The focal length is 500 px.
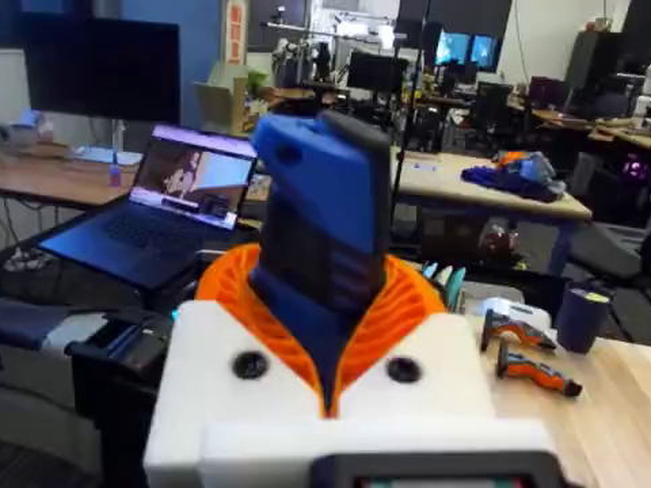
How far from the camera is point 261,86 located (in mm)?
4460

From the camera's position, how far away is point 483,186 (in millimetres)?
2492

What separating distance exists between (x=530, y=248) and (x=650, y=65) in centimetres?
313.9

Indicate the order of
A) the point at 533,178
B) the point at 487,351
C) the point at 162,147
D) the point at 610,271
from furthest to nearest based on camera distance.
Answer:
the point at 610,271 > the point at 533,178 > the point at 162,147 > the point at 487,351

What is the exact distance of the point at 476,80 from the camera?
19.480ft

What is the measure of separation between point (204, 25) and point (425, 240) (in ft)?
8.17

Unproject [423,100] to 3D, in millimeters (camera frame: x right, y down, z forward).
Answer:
(1006, -1469, 5075)

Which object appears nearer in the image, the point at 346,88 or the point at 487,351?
the point at 487,351

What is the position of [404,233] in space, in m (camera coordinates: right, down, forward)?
(0.484, -0.063, 3.042)

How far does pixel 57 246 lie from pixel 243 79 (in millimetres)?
1870

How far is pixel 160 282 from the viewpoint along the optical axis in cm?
86.8

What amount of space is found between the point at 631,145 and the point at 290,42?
133.02 inches

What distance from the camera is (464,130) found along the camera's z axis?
226.83 inches

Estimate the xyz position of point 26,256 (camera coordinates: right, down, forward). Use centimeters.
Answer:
(-158.1, 6.8, 260.0)

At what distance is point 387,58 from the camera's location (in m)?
4.86

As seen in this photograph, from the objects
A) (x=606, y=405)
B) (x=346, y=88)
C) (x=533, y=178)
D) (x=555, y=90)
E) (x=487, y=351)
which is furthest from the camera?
(x=555, y=90)

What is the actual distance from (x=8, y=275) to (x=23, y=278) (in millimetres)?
81

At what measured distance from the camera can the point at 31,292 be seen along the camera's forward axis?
2.32m

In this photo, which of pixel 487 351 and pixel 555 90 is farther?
pixel 555 90

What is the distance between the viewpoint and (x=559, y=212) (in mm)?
2261

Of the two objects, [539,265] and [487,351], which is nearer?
[487,351]

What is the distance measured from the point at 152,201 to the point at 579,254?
8.286ft

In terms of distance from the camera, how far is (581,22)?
5.76m
